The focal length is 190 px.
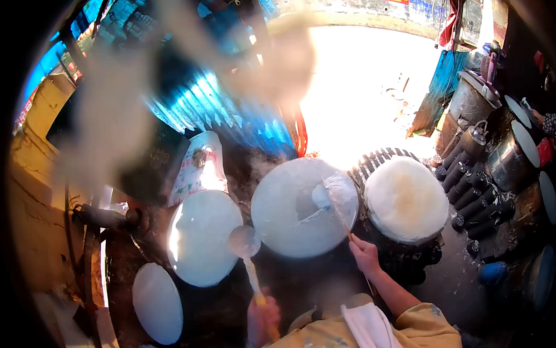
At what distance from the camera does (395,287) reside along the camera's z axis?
0.307m

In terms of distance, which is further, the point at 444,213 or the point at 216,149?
the point at 216,149

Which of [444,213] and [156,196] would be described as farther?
[156,196]

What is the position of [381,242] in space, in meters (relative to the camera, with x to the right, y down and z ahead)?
(0.386, 0.258, 0.593)

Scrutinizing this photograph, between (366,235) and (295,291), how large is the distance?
486mm

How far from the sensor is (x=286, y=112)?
108.7cm

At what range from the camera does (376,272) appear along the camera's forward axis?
13.94 inches

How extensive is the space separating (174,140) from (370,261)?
1120 mm

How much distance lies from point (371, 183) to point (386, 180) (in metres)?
0.063

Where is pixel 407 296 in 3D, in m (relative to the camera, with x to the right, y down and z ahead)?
(0.291, 0.280, 0.281)

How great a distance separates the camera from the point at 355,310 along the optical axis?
0.277 metres

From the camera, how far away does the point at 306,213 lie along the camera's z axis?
0.584 metres

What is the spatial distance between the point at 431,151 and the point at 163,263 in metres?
2.107

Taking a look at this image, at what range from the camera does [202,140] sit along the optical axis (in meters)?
1.048

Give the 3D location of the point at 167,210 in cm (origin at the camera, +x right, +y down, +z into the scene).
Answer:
(-58.5, 18.1, 85.0)

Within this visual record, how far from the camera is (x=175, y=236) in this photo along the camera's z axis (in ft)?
2.083

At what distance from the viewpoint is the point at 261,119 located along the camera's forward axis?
1.107m

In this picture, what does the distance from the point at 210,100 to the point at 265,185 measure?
610 mm

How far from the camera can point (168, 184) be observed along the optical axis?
0.916m

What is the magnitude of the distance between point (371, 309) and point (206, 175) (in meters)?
0.918
